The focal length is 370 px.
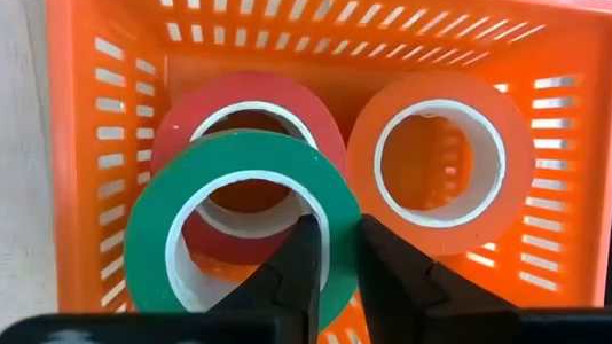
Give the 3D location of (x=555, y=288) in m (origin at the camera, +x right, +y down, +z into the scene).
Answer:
(0.085, 0.040, 0.125)

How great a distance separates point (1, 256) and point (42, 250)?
0.01 meters

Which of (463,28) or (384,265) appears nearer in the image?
(384,265)

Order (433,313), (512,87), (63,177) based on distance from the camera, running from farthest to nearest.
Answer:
(512,87) > (63,177) > (433,313)

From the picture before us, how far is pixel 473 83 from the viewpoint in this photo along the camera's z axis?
122mm

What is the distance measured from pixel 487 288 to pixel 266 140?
0.371ft

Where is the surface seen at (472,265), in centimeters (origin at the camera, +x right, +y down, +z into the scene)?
(7.0, 3.9, 15.6)

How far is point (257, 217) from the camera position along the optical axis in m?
0.14

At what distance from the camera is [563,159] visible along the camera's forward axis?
0.12 meters

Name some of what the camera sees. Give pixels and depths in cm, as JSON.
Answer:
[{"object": "orange basket", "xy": [334, 4], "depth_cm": 9.9}, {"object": "red roll", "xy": [210, 109], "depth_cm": 11.1}, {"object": "orange roll", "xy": [437, 95], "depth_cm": 12.2}, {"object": "green tape roll", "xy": [236, 157], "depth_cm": 9.2}]

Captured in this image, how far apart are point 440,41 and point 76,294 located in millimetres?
128

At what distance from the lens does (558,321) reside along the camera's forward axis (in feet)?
0.11

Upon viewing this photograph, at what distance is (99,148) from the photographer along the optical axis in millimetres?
98

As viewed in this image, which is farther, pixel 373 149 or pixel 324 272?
pixel 373 149

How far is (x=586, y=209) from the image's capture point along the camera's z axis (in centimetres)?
11.6

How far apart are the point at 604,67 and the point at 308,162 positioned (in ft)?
0.31

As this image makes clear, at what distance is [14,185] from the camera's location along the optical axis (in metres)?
0.12

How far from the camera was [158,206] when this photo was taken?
0.09 metres
